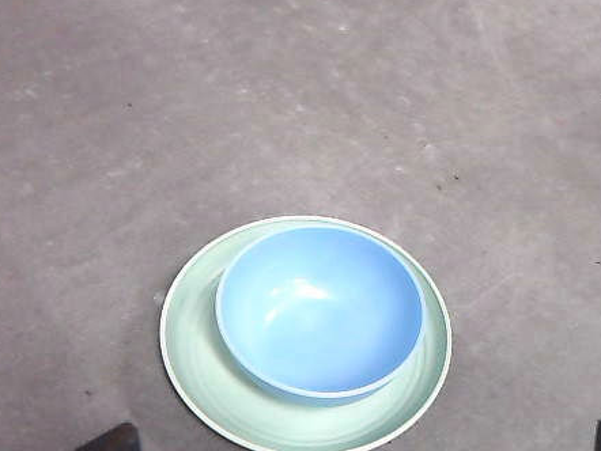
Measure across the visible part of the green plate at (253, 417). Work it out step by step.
True size: about 20.2 cm
Edges: (161, 338), (450, 338)
Size in pixels = 450 - 161 = 289 px
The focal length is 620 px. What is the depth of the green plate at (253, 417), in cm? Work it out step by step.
Depth = focal length * true size / size in pixels = 620 * 20.2 / 289 = 43.3 cm
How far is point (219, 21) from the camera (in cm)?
67.8
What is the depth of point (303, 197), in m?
0.536
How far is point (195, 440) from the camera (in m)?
0.393
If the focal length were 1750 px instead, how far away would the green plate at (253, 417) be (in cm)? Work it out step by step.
Depth = focal length * true size / size in pixels = 1750 * 20.2 / 289 = 122.3 cm
